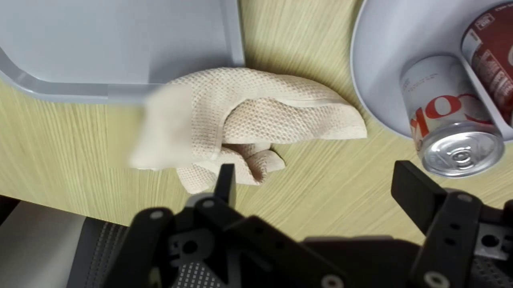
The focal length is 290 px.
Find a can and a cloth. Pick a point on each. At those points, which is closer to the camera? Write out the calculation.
Can: pixel (457, 136), depth ≈ 21.1 cm
Cloth: pixel (259, 108), depth ≈ 32.8 cm
Compare the depths: 21.1 < 32.8
Closer: can
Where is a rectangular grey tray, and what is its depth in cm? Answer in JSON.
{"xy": [91, 51], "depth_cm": 32.4}
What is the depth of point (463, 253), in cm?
7.7
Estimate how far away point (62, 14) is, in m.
0.30
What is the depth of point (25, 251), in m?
1.54
